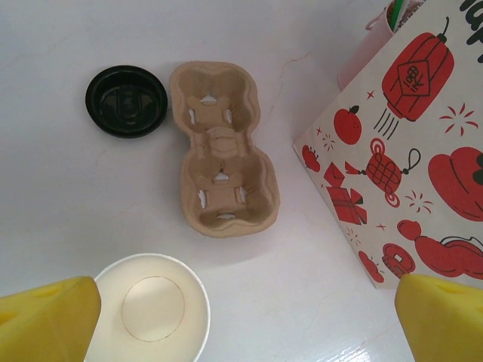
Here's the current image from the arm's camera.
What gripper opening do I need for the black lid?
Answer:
Around 89 millimeters, I'd say.
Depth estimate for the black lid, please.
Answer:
That's 359 millimeters.
